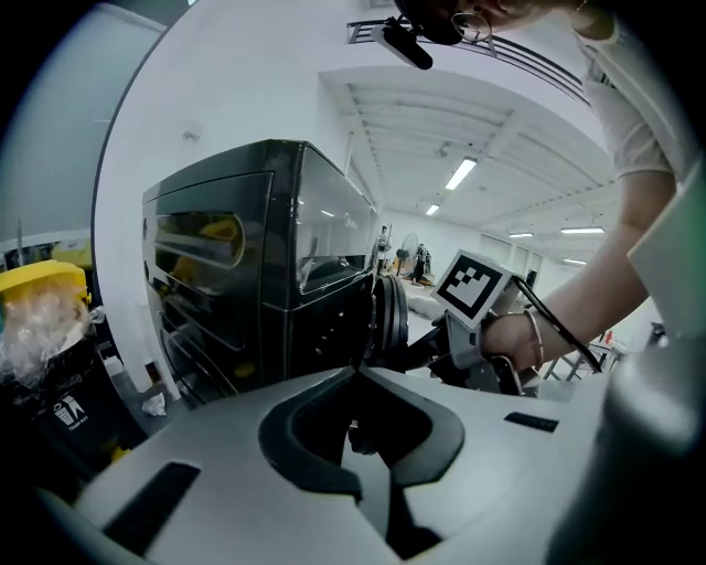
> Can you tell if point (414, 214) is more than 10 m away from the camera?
No.
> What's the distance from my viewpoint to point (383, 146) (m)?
2.522 m.
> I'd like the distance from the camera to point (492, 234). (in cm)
523.6 cm.
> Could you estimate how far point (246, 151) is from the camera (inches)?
4.5 in.
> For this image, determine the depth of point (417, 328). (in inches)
100.8 in.
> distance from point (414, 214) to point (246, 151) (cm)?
644.2 cm.
